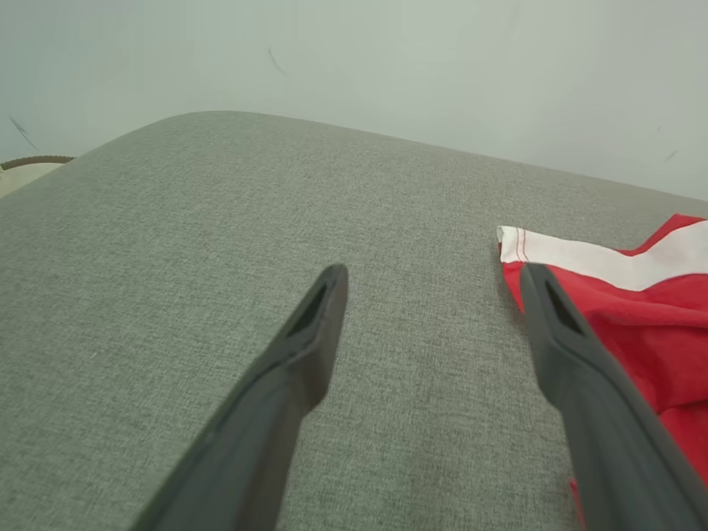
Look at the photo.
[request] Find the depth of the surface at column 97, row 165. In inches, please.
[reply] The surface at column 97, row 165 sits about 14.5 inches away.
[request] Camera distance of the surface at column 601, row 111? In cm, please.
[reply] Looks like 51.8 centimetres.
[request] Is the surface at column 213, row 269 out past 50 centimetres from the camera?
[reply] nope
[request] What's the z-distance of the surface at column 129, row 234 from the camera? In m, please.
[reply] Around 0.278 metres.
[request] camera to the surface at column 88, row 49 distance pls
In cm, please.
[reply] 66.1 centimetres, roughly.
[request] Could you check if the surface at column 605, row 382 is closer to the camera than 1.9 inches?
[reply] nope
